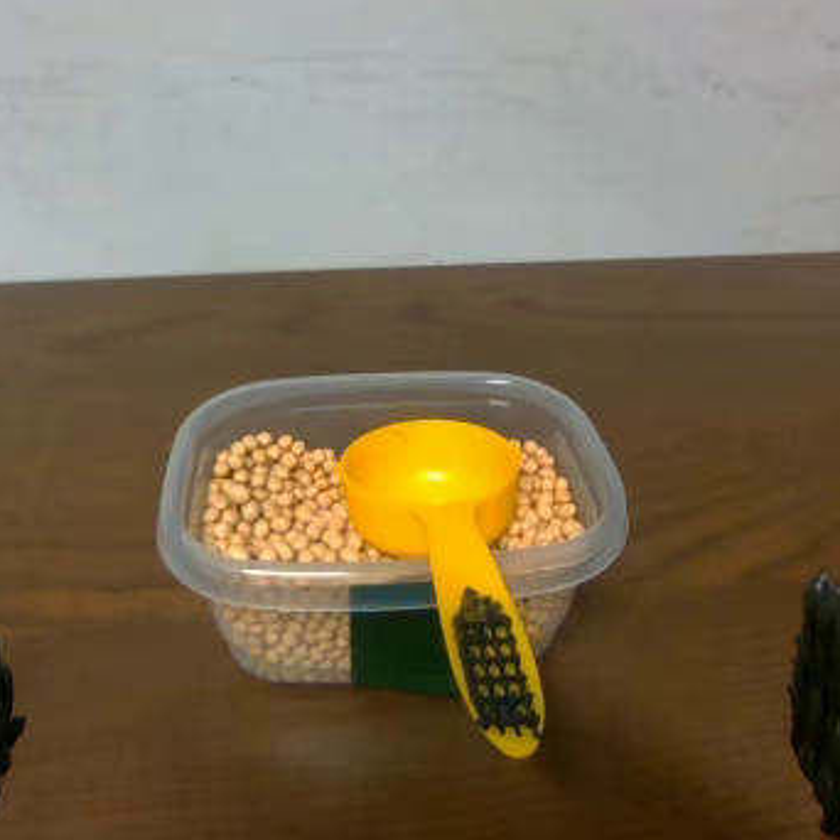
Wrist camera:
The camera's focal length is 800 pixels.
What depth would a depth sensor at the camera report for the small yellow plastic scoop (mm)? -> 308
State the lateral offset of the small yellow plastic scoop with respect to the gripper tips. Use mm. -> right: 17
